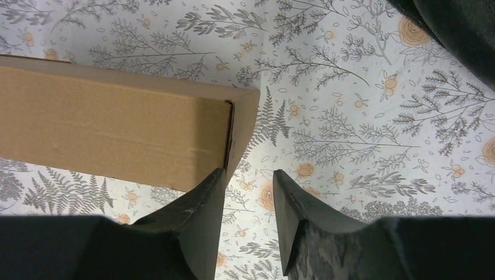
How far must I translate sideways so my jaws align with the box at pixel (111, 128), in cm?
Left: 8 cm
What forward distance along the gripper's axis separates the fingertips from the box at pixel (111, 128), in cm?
2 cm
